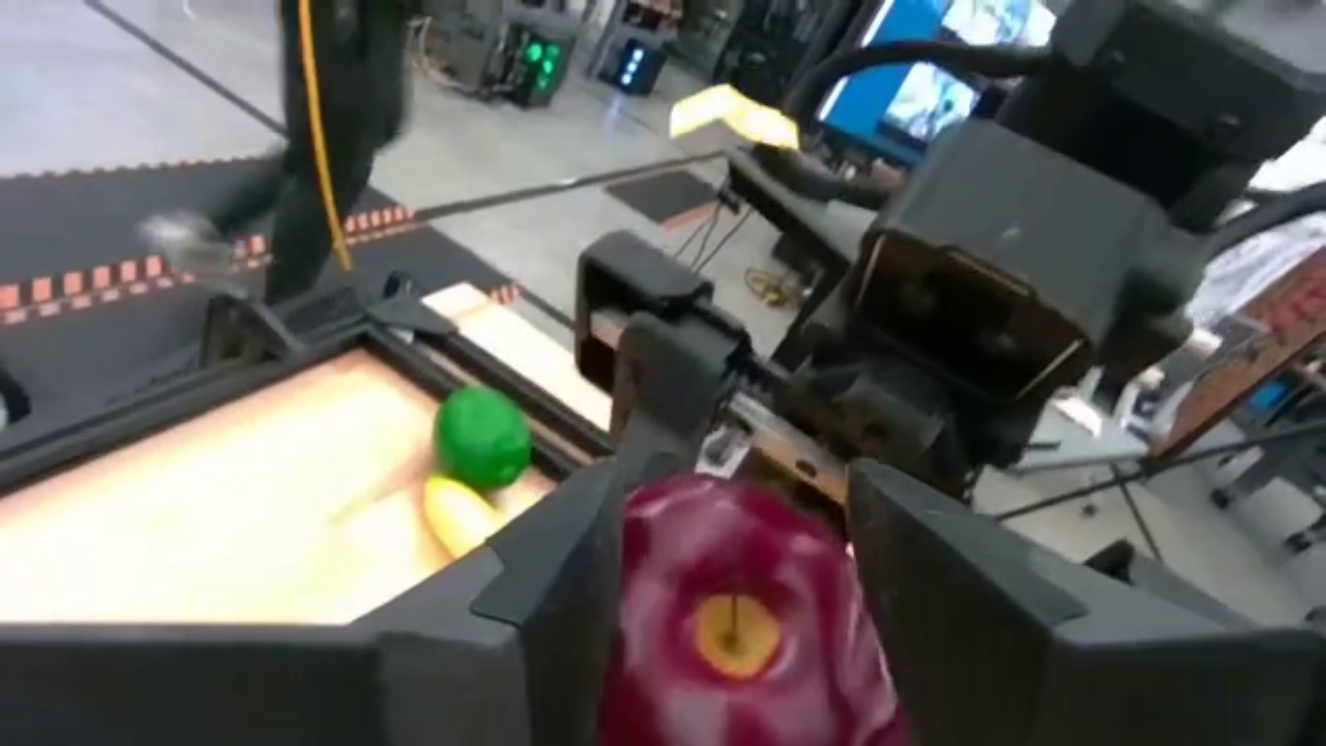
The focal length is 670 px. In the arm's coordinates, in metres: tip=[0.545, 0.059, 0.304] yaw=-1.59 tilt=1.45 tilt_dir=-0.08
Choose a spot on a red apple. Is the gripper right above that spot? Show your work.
Red apple: pixel (748, 660)
Going straight down, the gripper lands at: (722, 508)
Offset right in the picture ≈ 0.009 m
Offset up in the picture ≈ -0.018 m
Picture right, in the arm's axes = (cos(yaw), sin(yaw)) = (cos(-1.59), sin(-1.59)) = (-0.019, -1.000)
Picture up, in the arm's axes = (-sin(yaw), cos(yaw)) = (1.000, -0.019)
Move = offset right × picture right + offset up × picture up = 0.009 × (-0.019, -1.000) + (-0.018) × (1.000, -0.019) = (-0.018, -0.009) m
New position = tip + move = (0.545, 0.059) + (-0.018, -0.009) = (0.527, 0.050) m
Length of the move = √((-0.018)² + (-0.009)²) = 0.02012 m
Lined up (within 0.02 m)? 0.02012 ≥ 0.02, so no
